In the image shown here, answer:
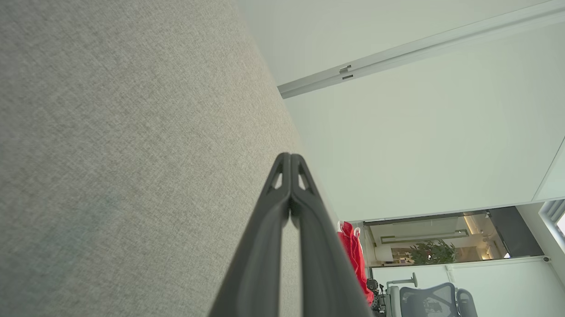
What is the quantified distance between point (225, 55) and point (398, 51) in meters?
0.600

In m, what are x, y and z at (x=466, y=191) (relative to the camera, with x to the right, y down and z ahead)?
(0.839, 0.149, 0.996)

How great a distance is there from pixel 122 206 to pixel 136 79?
7.4 cm

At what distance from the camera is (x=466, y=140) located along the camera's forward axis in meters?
0.808

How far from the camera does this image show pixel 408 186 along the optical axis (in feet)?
3.404

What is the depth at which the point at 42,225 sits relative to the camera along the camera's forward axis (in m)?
0.089

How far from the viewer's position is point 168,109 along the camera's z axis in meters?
0.147

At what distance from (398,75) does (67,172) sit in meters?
0.789

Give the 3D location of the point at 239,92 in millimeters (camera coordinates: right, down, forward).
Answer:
(-44, -67, 225)

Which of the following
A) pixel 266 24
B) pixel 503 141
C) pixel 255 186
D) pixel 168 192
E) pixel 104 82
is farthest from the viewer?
pixel 503 141

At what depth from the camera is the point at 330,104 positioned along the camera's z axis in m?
0.790

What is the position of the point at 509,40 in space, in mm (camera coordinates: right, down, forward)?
(615, -319, 555)

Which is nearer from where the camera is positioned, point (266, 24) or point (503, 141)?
point (266, 24)

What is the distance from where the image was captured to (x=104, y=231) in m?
0.109

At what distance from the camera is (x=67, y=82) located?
0.099 meters

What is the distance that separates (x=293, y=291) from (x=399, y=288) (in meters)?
2.387

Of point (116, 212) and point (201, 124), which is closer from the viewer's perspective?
point (116, 212)

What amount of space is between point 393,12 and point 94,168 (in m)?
0.699

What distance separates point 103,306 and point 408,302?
257.9 centimetres

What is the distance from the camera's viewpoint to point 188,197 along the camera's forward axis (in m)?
0.154

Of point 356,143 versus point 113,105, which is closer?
point 113,105

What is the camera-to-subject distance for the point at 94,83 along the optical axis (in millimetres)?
109

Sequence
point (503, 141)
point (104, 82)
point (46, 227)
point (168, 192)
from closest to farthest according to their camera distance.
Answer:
point (46, 227)
point (104, 82)
point (168, 192)
point (503, 141)
